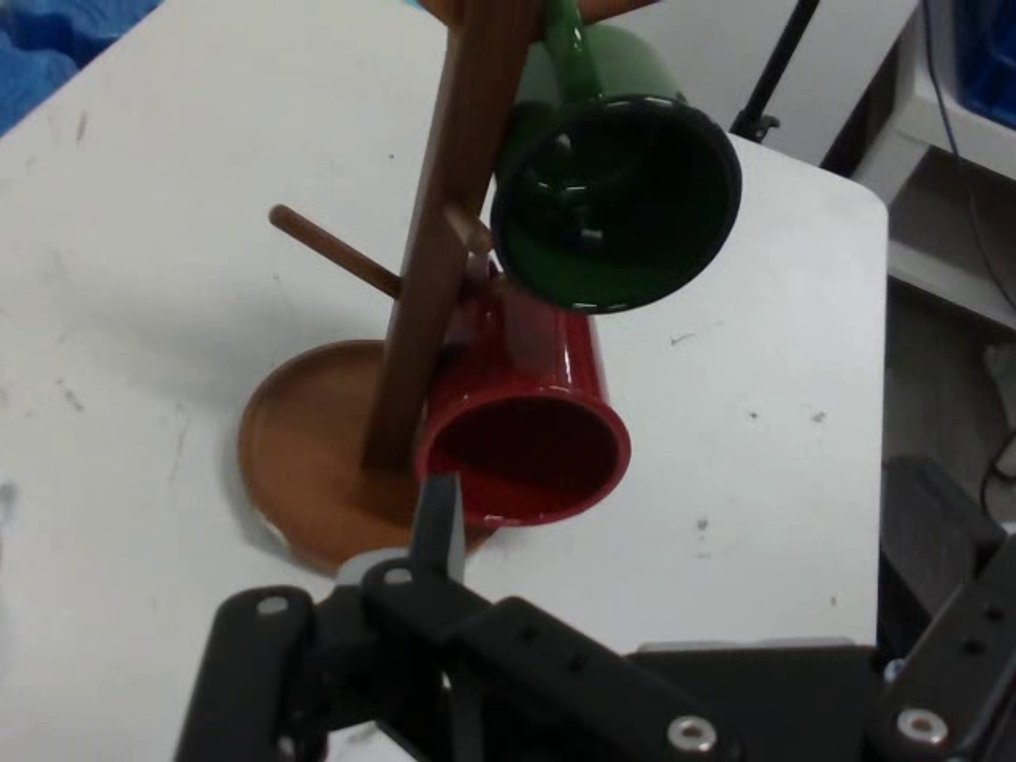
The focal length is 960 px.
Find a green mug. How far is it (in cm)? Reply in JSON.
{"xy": [619, 178], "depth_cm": 40.6}
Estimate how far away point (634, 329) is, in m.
0.64
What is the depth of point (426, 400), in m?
0.46
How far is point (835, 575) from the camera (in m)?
0.55
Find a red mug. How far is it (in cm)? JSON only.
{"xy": [527, 429], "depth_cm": 50.7}
